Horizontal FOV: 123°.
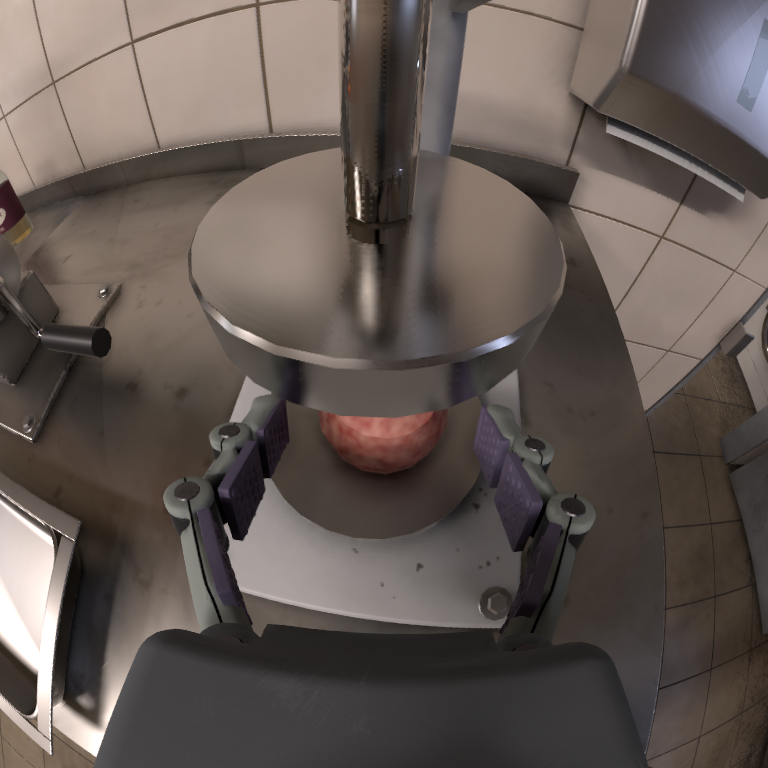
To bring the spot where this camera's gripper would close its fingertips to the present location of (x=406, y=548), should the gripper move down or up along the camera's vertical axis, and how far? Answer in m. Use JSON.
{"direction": "down", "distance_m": 0.063}

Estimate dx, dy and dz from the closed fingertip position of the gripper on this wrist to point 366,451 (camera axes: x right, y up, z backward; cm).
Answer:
(-0.7, -0.7, -0.7)

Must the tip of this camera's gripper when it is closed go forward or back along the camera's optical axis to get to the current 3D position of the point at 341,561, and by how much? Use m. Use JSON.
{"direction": "forward", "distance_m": 0.027}

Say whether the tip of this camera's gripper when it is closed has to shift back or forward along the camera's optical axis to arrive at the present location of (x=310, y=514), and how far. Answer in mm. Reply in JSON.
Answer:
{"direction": "forward", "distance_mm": 25}

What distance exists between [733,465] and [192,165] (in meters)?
2.136

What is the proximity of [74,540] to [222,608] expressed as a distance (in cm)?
16.5

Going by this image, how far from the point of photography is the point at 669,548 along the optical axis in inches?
35.75

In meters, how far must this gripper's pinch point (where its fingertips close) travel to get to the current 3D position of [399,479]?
0.046

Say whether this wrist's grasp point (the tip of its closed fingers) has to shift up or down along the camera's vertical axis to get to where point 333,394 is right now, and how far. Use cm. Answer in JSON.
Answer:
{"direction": "up", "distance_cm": 1.9}

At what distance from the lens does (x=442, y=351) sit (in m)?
0.060

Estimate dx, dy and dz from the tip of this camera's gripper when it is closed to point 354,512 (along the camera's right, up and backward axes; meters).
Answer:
(-0.014, -0.041, -0.026)

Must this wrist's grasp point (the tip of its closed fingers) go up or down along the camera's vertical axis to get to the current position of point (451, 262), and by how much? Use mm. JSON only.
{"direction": "up", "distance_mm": 47}

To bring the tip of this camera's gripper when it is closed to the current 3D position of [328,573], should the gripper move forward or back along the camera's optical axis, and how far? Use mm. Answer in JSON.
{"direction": "forward", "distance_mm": 24}

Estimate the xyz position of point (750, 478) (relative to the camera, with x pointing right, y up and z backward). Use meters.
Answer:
(1.546, -0.399, -0.901)

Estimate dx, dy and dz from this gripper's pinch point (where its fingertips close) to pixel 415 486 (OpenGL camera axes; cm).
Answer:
(1.6, -3.0, -3.4)

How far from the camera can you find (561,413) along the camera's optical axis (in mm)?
231

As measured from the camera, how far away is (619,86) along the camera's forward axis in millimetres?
191

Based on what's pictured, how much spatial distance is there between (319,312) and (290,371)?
0.040 feet

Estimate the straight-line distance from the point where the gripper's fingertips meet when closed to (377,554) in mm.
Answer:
72

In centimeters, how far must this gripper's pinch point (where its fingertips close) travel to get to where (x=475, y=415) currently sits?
7.7
